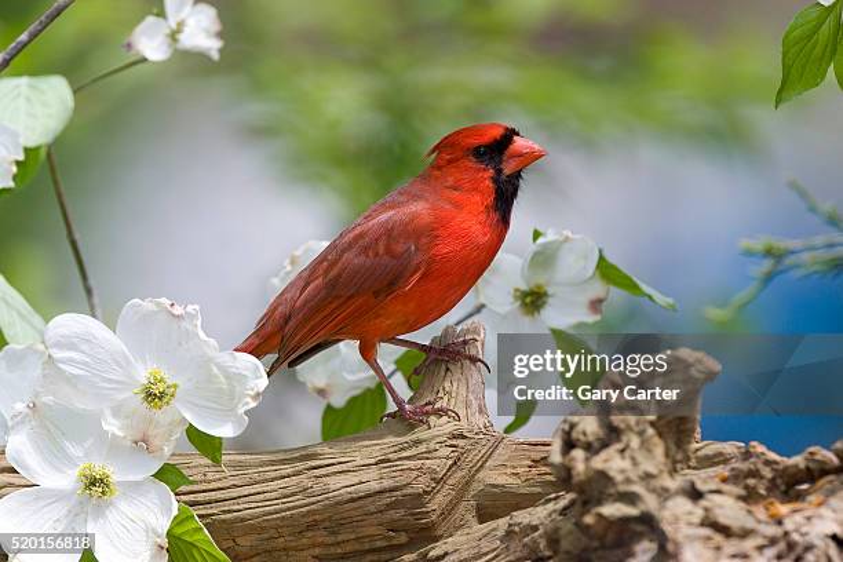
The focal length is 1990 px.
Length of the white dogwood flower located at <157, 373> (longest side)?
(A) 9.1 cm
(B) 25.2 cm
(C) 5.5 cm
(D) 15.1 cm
(A) 9.1 cm
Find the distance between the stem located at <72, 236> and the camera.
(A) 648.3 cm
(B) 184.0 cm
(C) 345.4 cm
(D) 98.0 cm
(D) 98.0 cm
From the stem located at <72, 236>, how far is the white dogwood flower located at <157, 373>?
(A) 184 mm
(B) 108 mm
(A) 184 mm
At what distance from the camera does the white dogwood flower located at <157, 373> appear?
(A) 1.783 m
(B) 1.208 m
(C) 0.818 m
(C) 0.818 m
